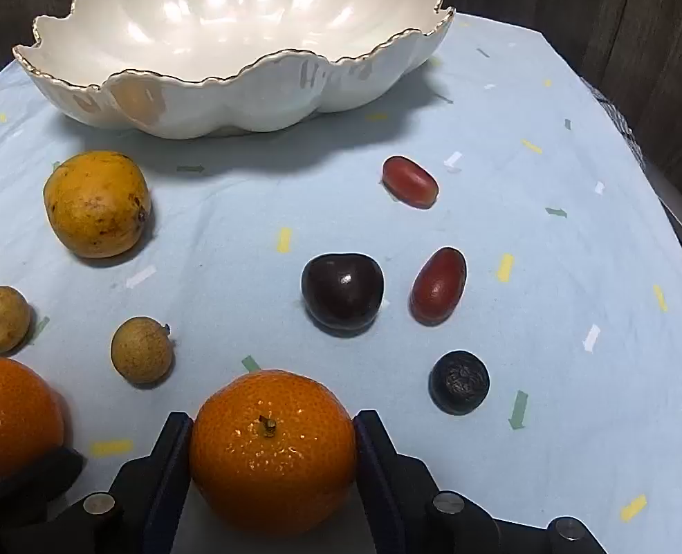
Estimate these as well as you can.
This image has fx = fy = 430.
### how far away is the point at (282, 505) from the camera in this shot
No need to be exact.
4 inches.

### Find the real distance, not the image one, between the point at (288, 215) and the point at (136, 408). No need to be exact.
4 inches.

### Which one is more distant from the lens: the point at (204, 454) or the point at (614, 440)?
The point at (614, 440).

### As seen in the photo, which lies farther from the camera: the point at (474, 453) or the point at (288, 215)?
The point at (288, 215).

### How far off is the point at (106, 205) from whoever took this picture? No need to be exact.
6 inches.

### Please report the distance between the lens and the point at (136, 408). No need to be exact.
5 inches.

